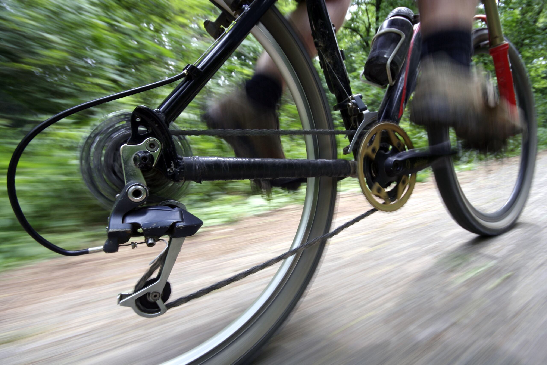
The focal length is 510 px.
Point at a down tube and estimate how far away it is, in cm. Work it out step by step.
Pixel: (402, 83)
Edge pixels: (389, 120), (418, 23)
Apparent span = √((418 − 389)² + (120 − 23)²) = 101 px
Real span ≈ 21.5 cm
Distance from the camera = focal length × real span ÷ apparent span = 510 × 21.5 ÷ 101 = 108.6 cm
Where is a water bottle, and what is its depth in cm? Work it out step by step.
Pixel: (389, 47)
Edge pixels: (375, 83), (406, 8)
Apparent span = √((406 − 375)² + (83 − 8)²) = 81 px
Real span ≈ 17.3 cm
Distance from the camera = focal length × real span ÷ apparent span = 510 × 17.3 ÷ 81 = 108.9 cm
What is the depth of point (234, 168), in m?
0.805
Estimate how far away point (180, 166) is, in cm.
76.2
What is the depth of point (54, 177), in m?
1.429
